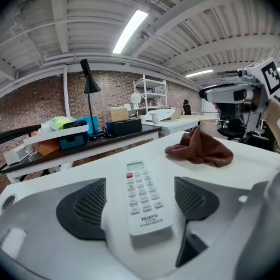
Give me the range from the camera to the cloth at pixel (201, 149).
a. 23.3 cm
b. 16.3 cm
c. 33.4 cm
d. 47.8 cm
b
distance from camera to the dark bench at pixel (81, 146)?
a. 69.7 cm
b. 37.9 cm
b
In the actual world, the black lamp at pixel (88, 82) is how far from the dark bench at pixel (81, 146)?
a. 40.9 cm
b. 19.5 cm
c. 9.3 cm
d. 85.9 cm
a
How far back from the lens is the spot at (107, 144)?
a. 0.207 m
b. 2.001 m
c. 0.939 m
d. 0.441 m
d
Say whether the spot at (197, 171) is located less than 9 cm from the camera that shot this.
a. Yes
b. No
b
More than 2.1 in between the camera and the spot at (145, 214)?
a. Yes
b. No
a
